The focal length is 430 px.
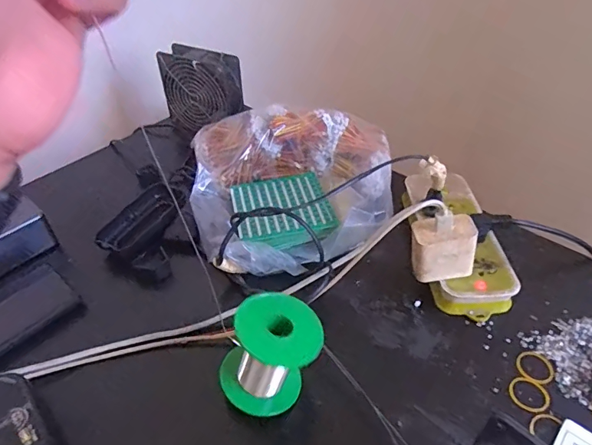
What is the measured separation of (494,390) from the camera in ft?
1.224

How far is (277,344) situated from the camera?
32.0cm

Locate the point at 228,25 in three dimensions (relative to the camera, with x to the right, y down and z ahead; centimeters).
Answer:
(-10.9, -31.8, 69.8)

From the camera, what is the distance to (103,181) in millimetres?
635

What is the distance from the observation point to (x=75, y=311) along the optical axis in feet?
1.421

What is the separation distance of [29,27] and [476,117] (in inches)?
40.42

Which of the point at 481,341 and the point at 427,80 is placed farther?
the point at 427,80

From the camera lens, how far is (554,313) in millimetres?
427

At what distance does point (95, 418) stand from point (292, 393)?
0.537 feet

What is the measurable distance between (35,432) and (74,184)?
375 millimetres

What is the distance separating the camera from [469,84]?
98.3 centimetres

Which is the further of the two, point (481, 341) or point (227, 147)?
point (227, 147)

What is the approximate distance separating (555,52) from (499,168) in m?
0.263

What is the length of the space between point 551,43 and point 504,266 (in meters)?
0.728

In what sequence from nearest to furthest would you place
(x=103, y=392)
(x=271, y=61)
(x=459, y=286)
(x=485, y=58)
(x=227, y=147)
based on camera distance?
(x=103, y=392) < (x=459, y=286) < (x=227, y=147) < (x=271, y=61) < (x=485, y=58)

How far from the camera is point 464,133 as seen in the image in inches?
40.25

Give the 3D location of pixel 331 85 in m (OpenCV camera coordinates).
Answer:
(0.076, -0.291, 0.918)

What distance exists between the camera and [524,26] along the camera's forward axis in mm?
924

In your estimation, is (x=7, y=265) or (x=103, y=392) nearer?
(x=103, y=392)

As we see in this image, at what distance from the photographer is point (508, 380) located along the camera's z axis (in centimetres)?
37.9

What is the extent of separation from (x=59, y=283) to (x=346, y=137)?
15.15 inches

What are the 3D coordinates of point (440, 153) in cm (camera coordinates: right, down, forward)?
(35.0, -16.6, 104.4)

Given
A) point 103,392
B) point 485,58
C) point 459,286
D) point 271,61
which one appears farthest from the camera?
point 485,58
